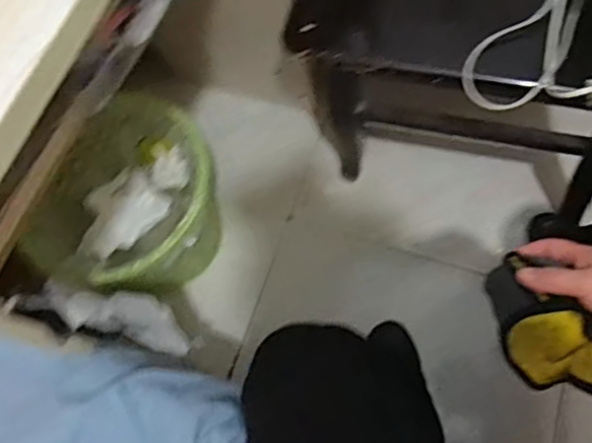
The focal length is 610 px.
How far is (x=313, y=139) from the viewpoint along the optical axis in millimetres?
1129

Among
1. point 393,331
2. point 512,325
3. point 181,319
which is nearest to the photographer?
point 512,325

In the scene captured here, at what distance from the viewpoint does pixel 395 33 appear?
37.44 inches

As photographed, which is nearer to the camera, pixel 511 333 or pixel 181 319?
pixel 511 333

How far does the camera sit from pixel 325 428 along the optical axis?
1.760ft

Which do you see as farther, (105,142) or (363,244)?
(363,244)

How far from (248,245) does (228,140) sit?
19.5 centimetres

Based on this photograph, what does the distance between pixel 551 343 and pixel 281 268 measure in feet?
2.071

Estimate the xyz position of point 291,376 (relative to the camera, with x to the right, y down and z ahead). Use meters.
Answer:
(-0.001, 0.131, 0.548)

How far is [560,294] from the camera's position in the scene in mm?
491

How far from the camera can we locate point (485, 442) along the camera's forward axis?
3.247 ft

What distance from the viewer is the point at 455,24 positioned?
89.9 cm

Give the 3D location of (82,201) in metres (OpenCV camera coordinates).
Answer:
(-0.316, -0.035, 0.969)

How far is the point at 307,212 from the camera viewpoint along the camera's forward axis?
110.8 cm

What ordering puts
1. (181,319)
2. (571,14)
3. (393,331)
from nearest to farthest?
(571,14)
(393,331)
(181,319)

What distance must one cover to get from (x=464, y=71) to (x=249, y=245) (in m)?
0.561

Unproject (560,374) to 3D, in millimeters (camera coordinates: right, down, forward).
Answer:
(218, 126, 503)

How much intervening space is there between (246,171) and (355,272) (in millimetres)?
267

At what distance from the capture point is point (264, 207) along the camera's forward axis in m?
1.115

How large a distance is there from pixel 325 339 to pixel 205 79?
26.84 inches

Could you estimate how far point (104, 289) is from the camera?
2.597ft

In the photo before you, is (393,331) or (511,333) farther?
(393,331)

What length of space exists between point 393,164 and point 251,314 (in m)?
0.346
